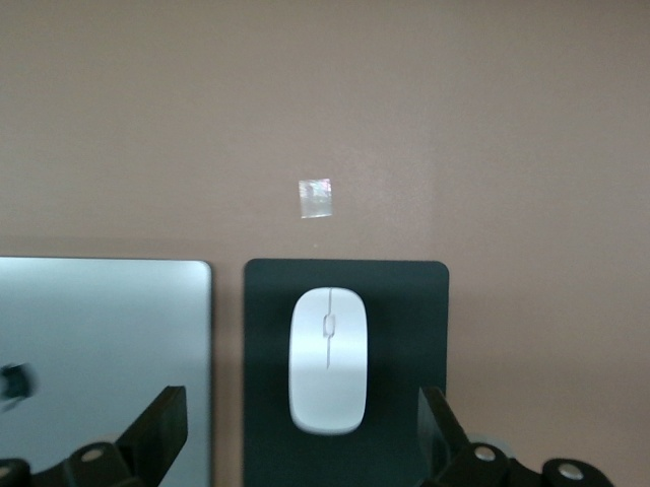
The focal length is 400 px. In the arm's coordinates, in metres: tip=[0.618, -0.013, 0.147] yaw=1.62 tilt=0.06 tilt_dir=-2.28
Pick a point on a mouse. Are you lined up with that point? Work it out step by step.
Mouse: at (328, 337)
Where the gripper would land: (322, 320)
Offset right in the image: about 0.004 m
Offset up in the image: about -0.011 m
Image right, in the arm's axes = (cos(yaw), sin(yaw)) = (cos(1.62), sin(1.62)) = (-0.049, 0.999)
Image up, in the arm's axes = (-sin(yaw), cos(yaw)) = (-0.999, -0.049)
Move = offset right * image right + offset up * image up = 0.004 * (-0.049, 0.999) + (-0.011) * (-0.999, -0.049) = (0.011, 0.005) m
Goal = tip + move = (0.618, -0.013) + (0.011, 0.005) = (0.629, -0.008) m
Length of the move = sqrt(0.011^2 + 0.005^2) = 0.012 m
Lined up (within 0.02 m)? 0.012 < 0.02, so yes
